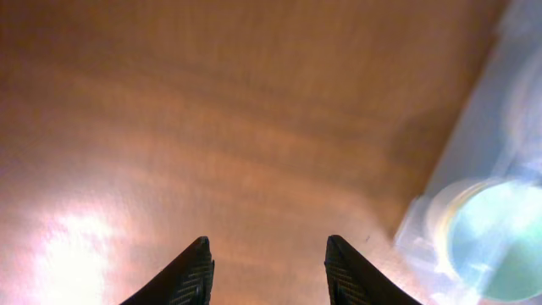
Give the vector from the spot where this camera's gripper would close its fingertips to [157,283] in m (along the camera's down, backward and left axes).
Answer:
(-0.004, 0.032, 0.025)

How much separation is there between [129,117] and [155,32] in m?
0.097

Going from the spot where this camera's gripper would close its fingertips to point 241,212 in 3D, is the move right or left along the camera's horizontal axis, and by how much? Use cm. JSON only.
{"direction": "left", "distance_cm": 3.5}

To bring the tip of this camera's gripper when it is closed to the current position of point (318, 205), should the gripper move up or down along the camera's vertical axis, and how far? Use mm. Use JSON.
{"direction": "down", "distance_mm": 27}

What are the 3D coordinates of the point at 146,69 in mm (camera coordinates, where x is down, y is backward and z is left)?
(-92, -302, 138)

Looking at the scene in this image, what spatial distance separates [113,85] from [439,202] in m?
0.389

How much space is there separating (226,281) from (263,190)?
0.411ft

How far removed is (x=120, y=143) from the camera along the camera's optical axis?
0.314 metres

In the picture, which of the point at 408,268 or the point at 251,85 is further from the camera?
the point at 408,268

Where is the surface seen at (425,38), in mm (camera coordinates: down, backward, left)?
(-124, -295, -166)

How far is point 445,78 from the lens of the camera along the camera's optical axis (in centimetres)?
30.1

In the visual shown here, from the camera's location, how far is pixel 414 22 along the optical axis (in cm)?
29.3

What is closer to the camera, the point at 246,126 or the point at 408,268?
the point at 246,126

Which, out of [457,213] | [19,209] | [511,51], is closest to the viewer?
[457,213]

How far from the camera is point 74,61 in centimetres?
30.1

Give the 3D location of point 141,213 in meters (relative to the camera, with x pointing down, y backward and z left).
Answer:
(0.072, -0.326, 0.156)

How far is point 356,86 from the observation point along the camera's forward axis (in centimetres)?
30.3

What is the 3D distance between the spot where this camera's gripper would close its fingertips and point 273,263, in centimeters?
25.8

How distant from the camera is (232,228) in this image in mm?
327

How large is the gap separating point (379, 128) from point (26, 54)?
1.314 ft

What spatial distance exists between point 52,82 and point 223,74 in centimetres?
19.3

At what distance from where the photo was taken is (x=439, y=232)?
29.1 cm

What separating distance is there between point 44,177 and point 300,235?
0.309 meters

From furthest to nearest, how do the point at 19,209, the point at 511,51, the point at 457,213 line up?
the point at 19,209
the point at 511,51
the point at 457,213

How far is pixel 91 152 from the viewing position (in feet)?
1.035

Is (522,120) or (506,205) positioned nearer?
(506,205)

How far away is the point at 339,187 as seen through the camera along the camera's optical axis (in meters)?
0.319
